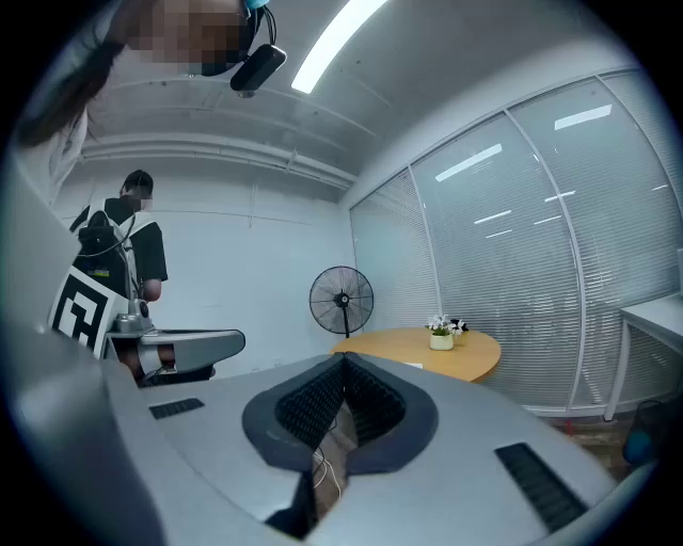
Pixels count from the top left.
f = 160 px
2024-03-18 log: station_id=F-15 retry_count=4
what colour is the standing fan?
black

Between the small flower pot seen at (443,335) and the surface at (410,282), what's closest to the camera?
the small flower pot seen at (443,335)

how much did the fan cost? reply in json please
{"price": null, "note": "can't tell the fan's price from the photo"}

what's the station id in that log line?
the station id is F-15.

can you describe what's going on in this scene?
it's a wide fisheye view of an indoor room with white walls, a bright ceiling light and glass panels with blinds. a gripper fills the bottom of the view, with a rounded table holding potted flowers and a fan further back. two people are on the left, one near the camera and one standing further away wearing a backpack.

